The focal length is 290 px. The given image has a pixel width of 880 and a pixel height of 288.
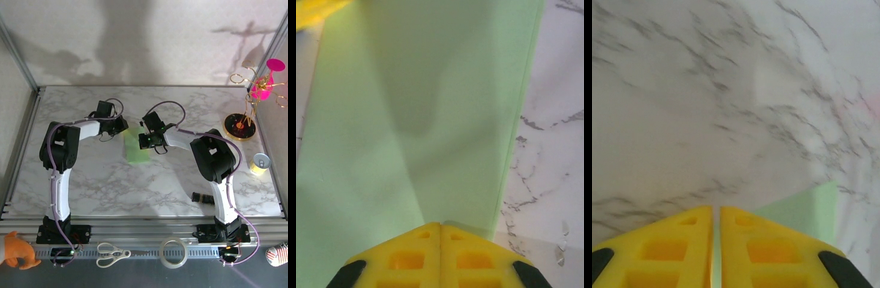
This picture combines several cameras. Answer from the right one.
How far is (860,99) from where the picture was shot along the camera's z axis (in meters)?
0.16

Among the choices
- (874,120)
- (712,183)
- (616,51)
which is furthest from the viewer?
(874,120)

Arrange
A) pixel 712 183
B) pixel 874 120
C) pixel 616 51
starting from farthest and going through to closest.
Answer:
1. pixel 874 120
2. pixel 712 183
3. pixel 616 51

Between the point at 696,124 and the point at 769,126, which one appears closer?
the point at 696,124

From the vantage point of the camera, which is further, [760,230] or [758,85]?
[758,85]

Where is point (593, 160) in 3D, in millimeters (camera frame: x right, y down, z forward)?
(-36, 4, 69)

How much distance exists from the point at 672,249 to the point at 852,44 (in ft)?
0.42

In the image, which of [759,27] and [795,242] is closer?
[795,242]

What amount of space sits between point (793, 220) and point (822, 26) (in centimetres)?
8.5

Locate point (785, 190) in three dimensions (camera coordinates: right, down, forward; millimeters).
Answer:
(20, 19, 122)

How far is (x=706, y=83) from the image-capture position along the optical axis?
8.9 centimetres

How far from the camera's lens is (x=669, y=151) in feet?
0.27

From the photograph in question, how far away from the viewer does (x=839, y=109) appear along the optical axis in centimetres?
14.2

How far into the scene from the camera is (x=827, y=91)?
0.439ft

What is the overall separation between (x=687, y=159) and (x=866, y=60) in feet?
0.39

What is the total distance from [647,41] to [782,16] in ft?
0.19

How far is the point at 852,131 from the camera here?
0.15m

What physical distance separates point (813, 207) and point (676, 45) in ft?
0.32

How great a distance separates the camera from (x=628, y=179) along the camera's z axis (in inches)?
2.98

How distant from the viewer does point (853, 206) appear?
164mm

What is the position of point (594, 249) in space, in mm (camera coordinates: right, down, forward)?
(-32, 24, 62)

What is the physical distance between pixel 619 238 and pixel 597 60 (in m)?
0.04

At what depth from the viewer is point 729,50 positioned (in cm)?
9.3
